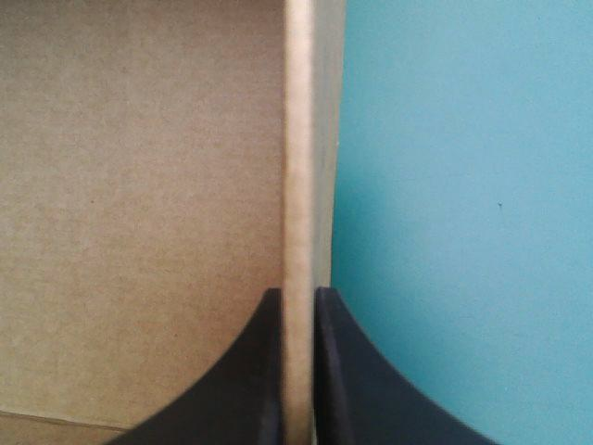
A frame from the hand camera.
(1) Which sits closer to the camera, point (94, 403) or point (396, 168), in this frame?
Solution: Point (94, 403).
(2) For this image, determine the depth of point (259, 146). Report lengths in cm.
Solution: 15.6 centimeters.
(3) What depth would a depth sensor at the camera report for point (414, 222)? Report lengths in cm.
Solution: 27.0 centimeters.
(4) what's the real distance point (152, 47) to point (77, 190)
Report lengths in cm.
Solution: 5.7 centimeters.
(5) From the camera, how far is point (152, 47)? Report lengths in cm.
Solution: 15.6 centimeters.
